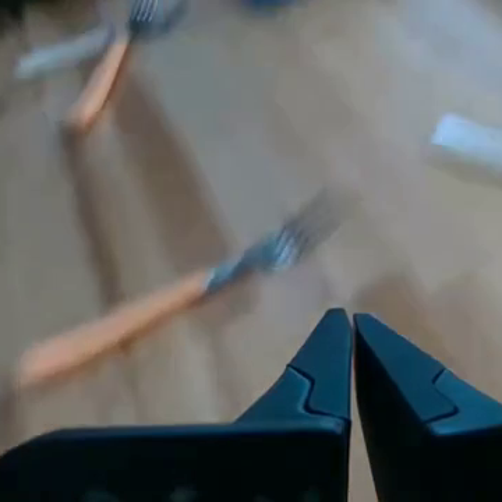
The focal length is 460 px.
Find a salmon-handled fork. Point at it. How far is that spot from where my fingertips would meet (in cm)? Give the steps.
Where the fingertips would meet: pixel (360, 329), depth ~ 10.9 cm
Salmon-handled fork: pixel (62, 354), depth ~ 24.7 cm
Forward = object depth - fingertip depth = 24.7 - 10.9 = 13.8 cm
Right of the fingertips ~ -15.0 cm
Down from the fingertips ~ 3.8 cm
Total distance = sqrt(forward**2 + right**2 + down**2) = sqrt(13.8**2 + (-15.0)**2 + 3.8**2) = 20.7 cm
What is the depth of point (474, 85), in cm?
34.0
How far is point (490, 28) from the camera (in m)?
0.374
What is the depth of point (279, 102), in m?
0.351
